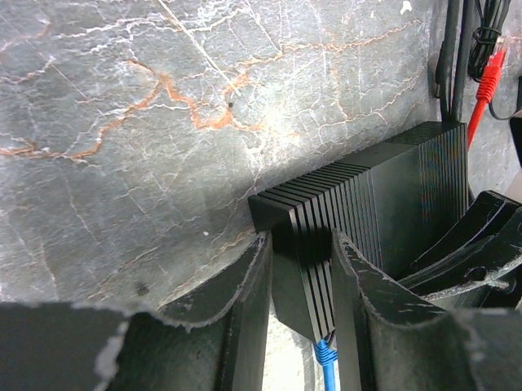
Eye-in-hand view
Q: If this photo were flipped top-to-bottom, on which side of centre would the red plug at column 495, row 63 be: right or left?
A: Right.
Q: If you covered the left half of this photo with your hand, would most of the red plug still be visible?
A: Yes.
